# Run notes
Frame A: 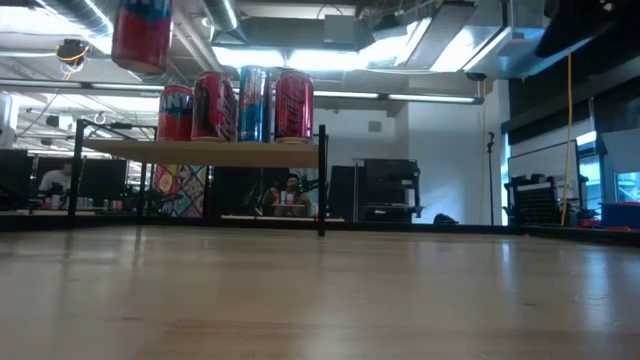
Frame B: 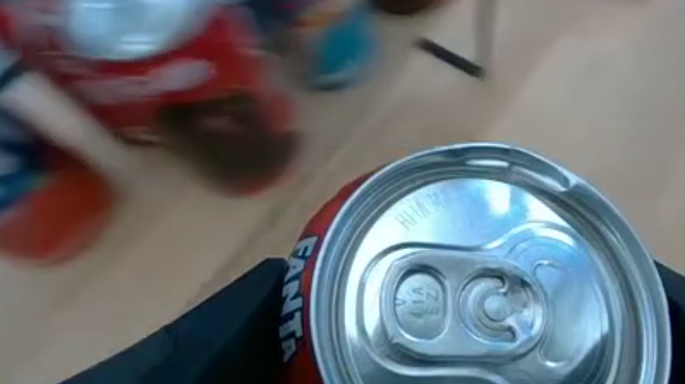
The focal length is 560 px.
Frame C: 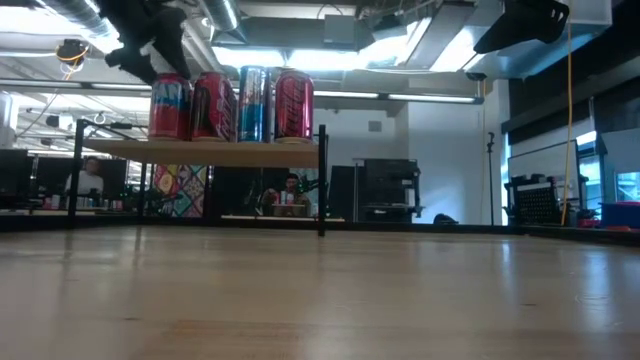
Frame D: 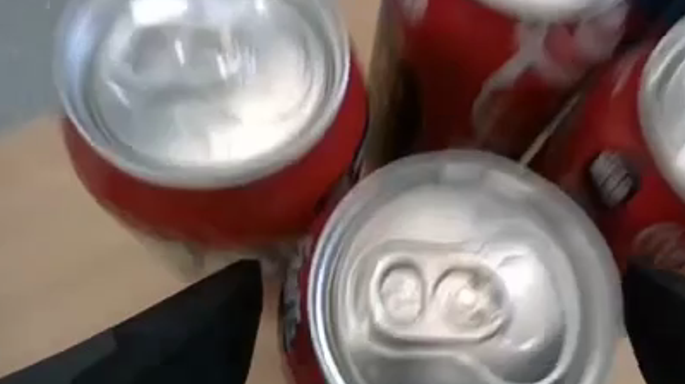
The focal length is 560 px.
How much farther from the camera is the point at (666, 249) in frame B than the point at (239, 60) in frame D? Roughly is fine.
11 inches

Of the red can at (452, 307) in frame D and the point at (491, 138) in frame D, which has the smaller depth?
The red can at (452, 307) in frame D

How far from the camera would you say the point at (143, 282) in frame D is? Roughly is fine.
8 inches

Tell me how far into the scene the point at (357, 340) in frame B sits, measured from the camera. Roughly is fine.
3 inches

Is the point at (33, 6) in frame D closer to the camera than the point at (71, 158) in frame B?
Nope

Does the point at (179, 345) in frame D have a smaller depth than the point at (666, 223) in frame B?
Yep

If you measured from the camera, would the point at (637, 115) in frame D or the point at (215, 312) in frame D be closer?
The point at (215, 312) in frame D

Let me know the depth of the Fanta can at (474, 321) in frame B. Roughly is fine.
3 inches

